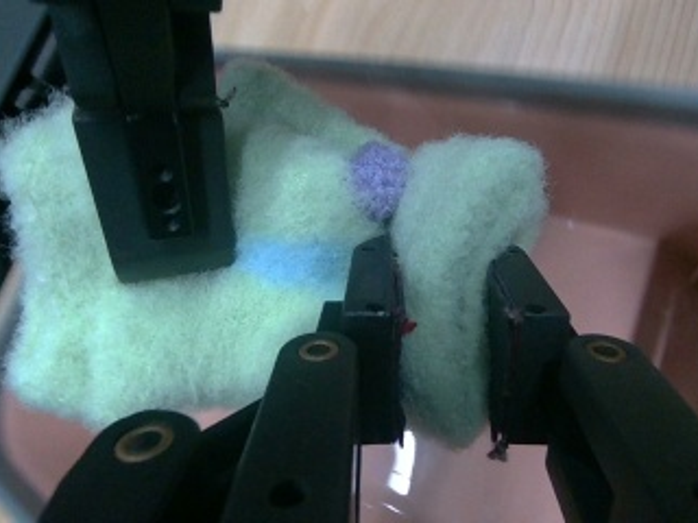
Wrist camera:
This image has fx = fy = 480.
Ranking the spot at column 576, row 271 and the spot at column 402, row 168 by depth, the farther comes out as the spot at column 576, row 271.
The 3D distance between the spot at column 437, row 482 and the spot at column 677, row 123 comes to 157mm.
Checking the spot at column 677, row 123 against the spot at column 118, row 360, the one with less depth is the spot at column 118, row 360.
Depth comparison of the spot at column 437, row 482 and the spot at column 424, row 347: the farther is the spot at column 437, row 482.
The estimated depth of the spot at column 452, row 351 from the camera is 84mm.
